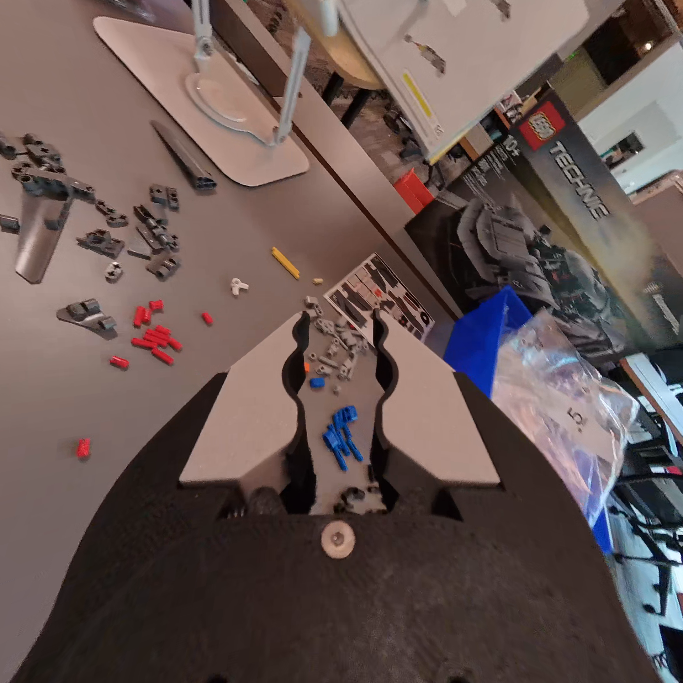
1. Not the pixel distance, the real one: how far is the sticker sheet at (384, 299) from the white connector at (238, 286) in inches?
8.5
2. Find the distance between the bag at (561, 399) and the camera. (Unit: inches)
14.1
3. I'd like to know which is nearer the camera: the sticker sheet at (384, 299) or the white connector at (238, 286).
white connector
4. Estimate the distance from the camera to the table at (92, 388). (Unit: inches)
7.3
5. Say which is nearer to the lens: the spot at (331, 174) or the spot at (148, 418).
spot at (148, 418)
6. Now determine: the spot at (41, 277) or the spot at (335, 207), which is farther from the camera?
spot at (335, 207)
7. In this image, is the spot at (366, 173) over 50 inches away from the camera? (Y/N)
N
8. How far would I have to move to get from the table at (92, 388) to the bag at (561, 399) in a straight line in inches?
18.5
